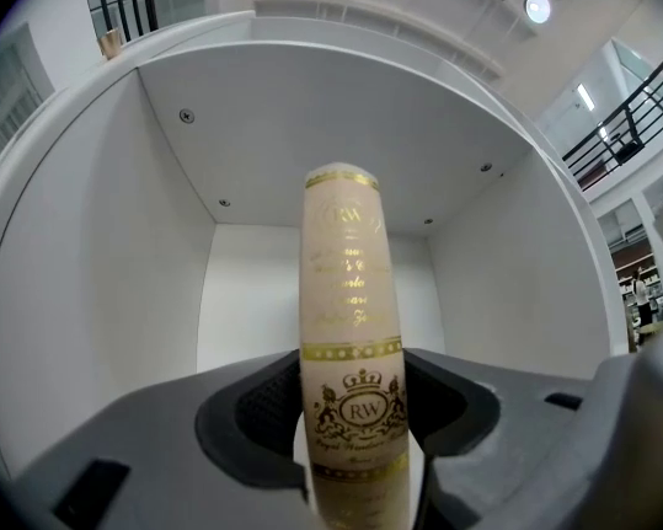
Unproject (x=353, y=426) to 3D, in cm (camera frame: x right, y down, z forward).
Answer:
(0.7, 5.8, 5.4)

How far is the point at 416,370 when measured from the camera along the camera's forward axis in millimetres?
62

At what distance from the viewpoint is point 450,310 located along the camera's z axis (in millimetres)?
266

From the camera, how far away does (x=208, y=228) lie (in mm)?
250

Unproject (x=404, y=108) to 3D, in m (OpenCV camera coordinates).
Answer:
(0.057, -0.129, 0.118)

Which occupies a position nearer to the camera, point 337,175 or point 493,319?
point 337,175

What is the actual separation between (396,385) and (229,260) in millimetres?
273

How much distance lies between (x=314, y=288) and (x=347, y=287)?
0.014 m

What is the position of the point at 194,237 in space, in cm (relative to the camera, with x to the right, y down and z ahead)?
(-18.1, -3.5, 21.7)

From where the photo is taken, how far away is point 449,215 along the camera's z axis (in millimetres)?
260

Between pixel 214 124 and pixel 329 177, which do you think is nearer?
pixel 329 177

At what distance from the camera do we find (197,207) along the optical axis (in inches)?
8.43

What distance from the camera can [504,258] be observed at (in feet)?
0.565

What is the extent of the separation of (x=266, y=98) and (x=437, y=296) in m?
0.358

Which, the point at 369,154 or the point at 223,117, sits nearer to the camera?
the point at 223,117

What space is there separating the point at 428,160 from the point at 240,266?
0.915ft

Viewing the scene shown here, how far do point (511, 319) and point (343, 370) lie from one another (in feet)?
0.763

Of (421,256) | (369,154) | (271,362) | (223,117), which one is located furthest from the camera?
(421,256)

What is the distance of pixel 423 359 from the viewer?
0.201 ft

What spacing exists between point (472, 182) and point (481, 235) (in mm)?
74

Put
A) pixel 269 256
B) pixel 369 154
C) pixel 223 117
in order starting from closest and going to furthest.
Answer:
pixel 223 117 → pixel 369 154 → pixel 269 256

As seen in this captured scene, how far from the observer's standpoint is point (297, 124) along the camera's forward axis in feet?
0.449

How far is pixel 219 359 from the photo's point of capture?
21.6 cm
